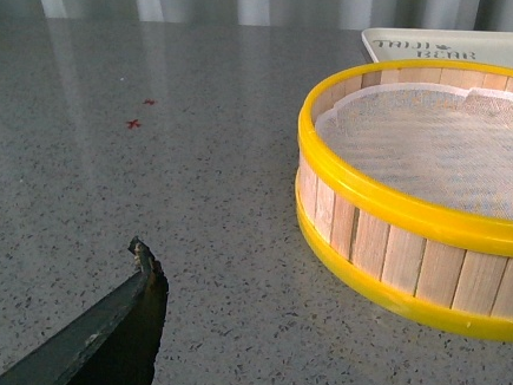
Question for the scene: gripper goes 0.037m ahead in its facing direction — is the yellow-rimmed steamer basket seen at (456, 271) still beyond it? yes
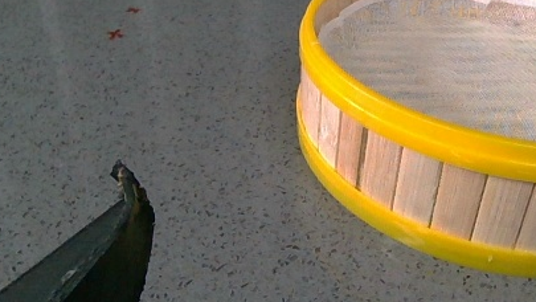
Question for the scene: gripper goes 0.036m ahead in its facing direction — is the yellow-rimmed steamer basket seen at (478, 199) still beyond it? yes
